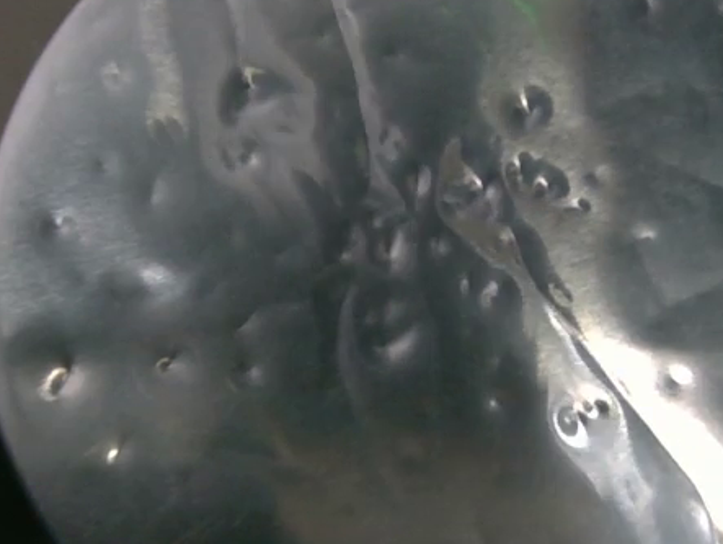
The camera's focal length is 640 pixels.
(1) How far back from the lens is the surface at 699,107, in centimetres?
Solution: It's 5.7 centimetres away.
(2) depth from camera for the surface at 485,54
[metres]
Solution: Somewhere near 0.058 metres.
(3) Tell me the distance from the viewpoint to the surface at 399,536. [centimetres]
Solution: It's 5.1 centimetres away.
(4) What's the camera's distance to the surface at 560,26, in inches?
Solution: Close to 2.3 inches.
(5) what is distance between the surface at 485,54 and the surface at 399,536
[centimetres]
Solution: Looks like 4.2 centimetres.
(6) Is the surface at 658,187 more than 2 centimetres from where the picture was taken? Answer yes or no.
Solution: Yes.
